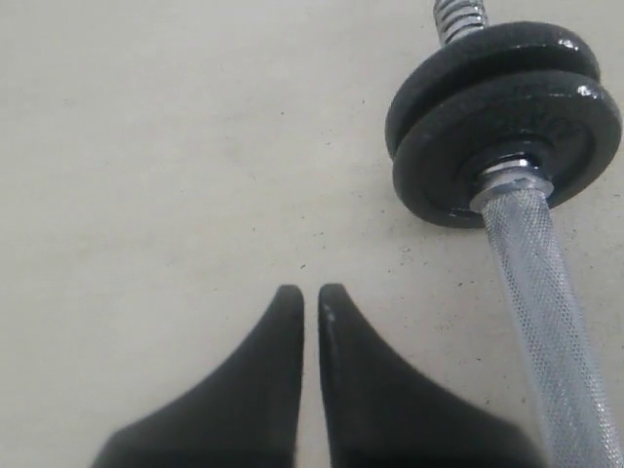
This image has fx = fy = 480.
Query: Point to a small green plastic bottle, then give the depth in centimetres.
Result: This image doesn't seem to have a small green plastic bottle in it.
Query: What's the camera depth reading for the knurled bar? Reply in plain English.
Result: The knurled bar sits 17.6 centimeters from the camera.
